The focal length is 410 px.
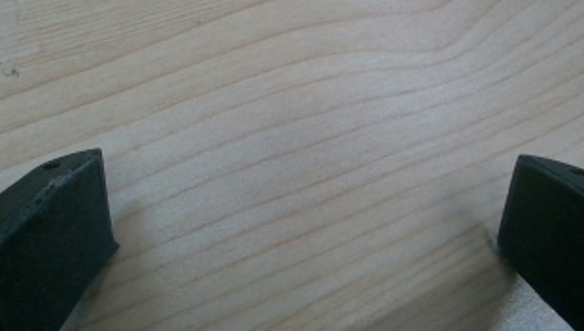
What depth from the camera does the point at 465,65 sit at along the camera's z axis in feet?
0.418

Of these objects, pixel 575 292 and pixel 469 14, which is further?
pixel 469 14

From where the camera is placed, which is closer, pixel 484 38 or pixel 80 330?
pixel 80 330

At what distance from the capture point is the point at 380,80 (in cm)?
12.3

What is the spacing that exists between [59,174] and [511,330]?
0.339 feet

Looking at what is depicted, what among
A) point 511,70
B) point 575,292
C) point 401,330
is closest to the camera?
point 575,292

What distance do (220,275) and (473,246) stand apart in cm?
6.3

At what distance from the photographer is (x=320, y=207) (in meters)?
0.106

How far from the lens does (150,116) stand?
11.3 centimetres

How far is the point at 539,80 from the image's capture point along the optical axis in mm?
127

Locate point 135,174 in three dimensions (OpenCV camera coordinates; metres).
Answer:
(-0.041, 0.002, 0.106)

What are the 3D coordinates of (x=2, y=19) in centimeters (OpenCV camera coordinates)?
(-9.1, -4.6, 12.1)

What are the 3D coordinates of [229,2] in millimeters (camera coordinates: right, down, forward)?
(-20, -53, 131)

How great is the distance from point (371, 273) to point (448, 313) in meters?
0.020

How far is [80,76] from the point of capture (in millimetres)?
116

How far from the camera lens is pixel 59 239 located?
68mm

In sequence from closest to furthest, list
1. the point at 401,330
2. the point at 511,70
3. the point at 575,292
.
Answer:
the point at 575,292, the point at 401,330, the point at 511,70

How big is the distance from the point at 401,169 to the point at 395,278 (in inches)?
1.14

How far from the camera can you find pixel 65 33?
12.1 cm

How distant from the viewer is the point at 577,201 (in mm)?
74

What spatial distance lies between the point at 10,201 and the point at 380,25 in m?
0.112

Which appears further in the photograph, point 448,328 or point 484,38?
point 484,38
